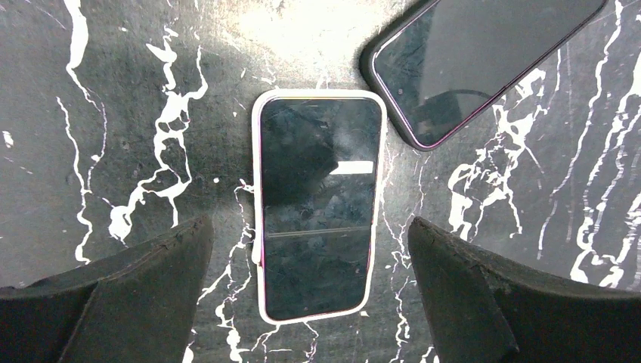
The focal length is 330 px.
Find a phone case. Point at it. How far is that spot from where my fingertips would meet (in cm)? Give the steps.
Where the fingertips would meet: at (309, 223), depth ~ 14.9 cm
Phone case: at (277, 94), depth ~ 16.8 cm
Forward = object depth - fingertip depth = 16.8 - 14.9 = 1.9 cm
Right of the fingertips ~ -1.7 cm
Down from the fingertips ~ -6.4 cm
Straight-line distance = sqrt(forward**2 + right**2 + down**2) = sqrt(1.9**2 + (-1.7)**2 + (-6.4)**2) = 6.9 cm
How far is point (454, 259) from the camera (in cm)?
10.0
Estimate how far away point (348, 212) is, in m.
0.201
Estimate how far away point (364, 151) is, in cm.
19.1
